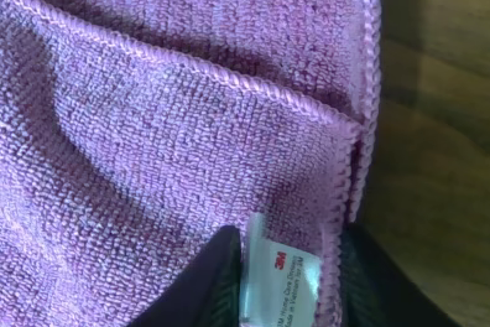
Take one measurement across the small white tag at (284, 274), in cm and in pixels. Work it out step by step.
Real size ≈ 1.7 cm
Opposite edges: (244, 270), (318, 278)
Apparent size = √((318 − 244)² + (278 − 270)²) = 74 px
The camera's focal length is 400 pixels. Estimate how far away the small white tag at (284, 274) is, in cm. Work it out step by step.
Depth = focal length × real size ÷ apparent size = 400 × 1.7 ÷ 74 = 9.2 cm
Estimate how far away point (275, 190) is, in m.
0.100
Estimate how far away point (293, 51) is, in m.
0.107
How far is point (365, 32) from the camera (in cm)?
10.0
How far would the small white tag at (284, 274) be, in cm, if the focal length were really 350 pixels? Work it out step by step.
Depth = focal length × real size ÷ apparent size = 350 × 1.7 ÷ 74 = 8.0 cm
